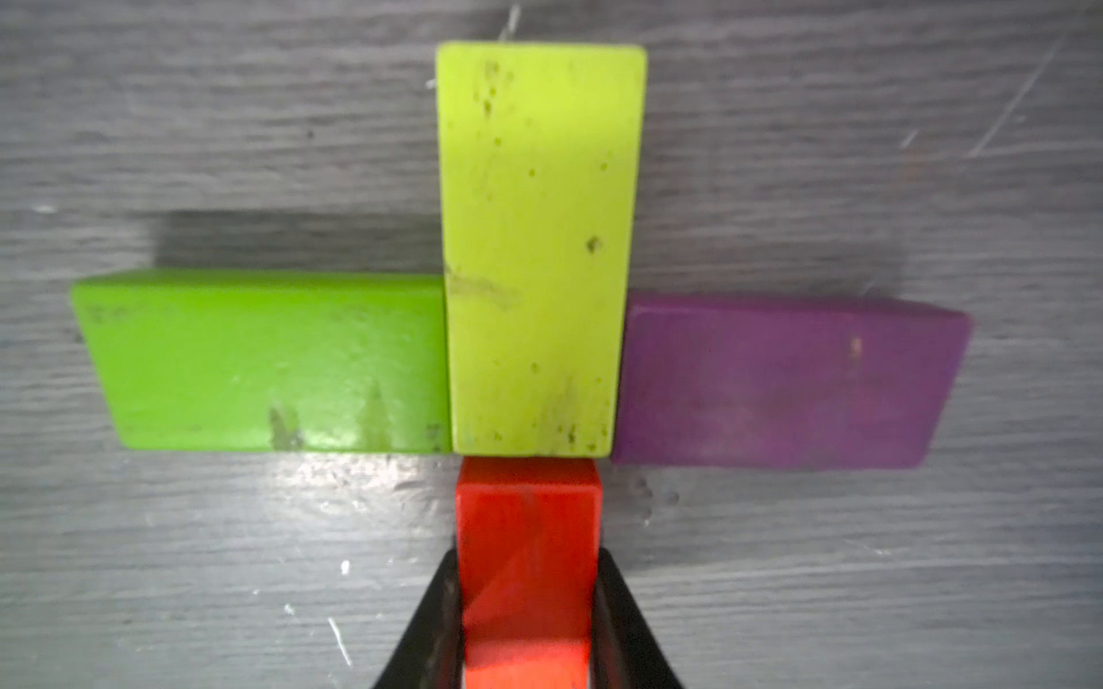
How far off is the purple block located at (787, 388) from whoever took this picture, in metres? 0.067 metres
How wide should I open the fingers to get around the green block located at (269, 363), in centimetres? 3.0 centimetres
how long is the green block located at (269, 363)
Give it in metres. 0.060 metres
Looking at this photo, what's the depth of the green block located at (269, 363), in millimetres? 65 millimetres
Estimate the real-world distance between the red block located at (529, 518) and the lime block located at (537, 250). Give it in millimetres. 46 millimetres
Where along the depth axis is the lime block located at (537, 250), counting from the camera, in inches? 2.3 inches
